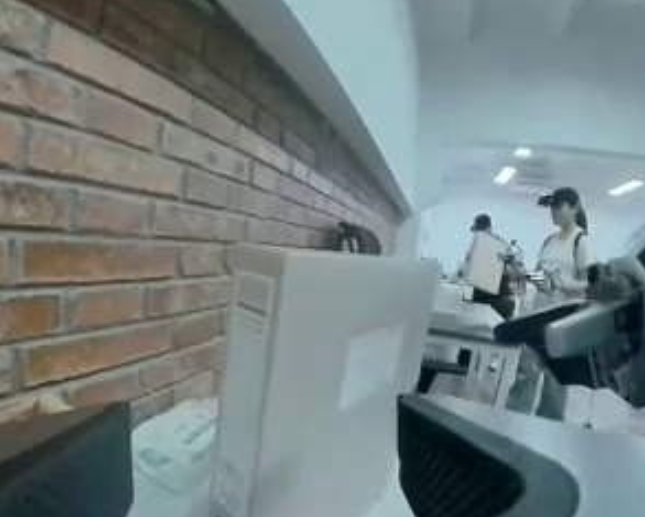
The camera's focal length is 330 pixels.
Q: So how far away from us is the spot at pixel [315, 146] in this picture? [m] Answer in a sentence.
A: In camera coordinates, the spot at pixel [315, 146] has a depth of 0.94 meters.
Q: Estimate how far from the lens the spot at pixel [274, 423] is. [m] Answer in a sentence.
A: The camera is separated from the spot at pixel [274, 423] by 0.20 meters.
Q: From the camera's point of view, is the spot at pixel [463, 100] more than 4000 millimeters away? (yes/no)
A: no
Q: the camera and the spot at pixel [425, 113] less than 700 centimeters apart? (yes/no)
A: yes
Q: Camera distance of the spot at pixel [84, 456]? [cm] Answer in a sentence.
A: The distance from the camera to the spot at pixel [84, 456] is 6 centimeters.
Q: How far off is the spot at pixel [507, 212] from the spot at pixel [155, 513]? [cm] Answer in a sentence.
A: The vector from the spot at pixel [155, 513] to the spot at pixel [507, 212] has a length of 467 centimeters.
